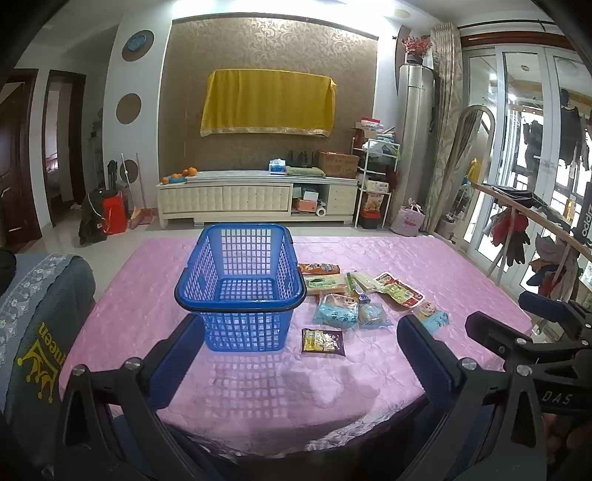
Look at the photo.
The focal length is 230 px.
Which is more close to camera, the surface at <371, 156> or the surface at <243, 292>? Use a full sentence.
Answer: Weighing the surface at <371, 156> against the surface at <243, 292> for camera distance, the nearer is the surface at <243, 292>.
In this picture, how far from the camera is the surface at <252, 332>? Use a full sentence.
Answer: In camera coordinates, the surface at <252, 332> has a depth of 0.30 metres.
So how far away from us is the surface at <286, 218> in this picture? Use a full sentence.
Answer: As far as I can tell, the surface at <286, 218> is 1.89 metres from the camera.
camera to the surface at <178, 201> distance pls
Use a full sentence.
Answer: In this image, the depth of the surface at <178, 201> is roughly 1.61 metres.
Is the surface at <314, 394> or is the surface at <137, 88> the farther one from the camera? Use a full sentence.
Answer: From the camera's viewpoint, the farther of the surface at <314, 394> and the surface at <137, 88> is the surface at <137, 88>.
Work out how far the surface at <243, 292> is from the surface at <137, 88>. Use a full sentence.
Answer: The direct distance between the surface at <243, 292> and the surface at <137, 88> works out to 2.22 metres.
